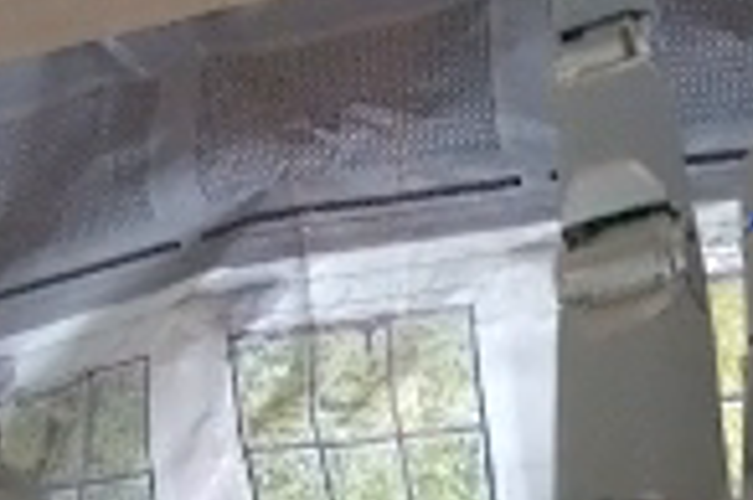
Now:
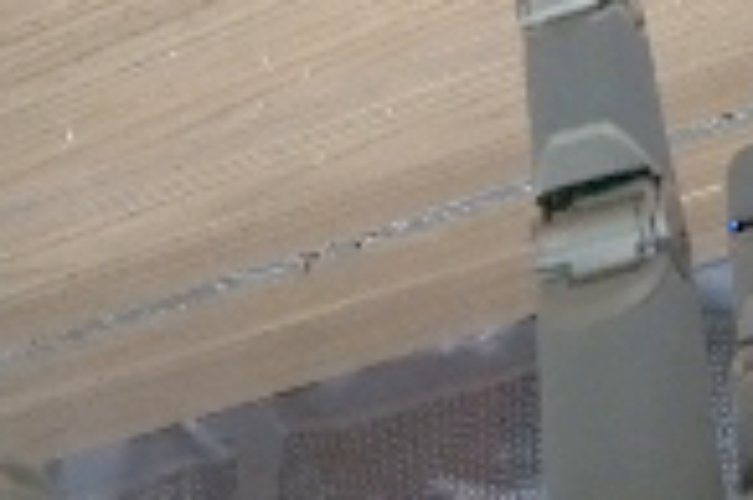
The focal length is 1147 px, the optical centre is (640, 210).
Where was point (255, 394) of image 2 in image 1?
[173, 13]
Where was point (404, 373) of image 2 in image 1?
[325, 1]
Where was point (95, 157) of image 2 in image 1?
out of view
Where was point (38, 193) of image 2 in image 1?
out of view
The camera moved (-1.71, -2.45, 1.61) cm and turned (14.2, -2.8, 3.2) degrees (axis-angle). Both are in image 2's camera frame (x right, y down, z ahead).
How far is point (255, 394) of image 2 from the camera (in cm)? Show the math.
Same point in image 1: (173, 13)
Lens distortion: small, but non-square pixels can throw off triangulation
Depth ≈ 77.3 cm
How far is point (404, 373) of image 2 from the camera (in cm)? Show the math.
Same point in image 1: (325, 1)
Lens distortion: small, but non-square pixels can throw off triangulation
Depth ≈ 76.8 cm
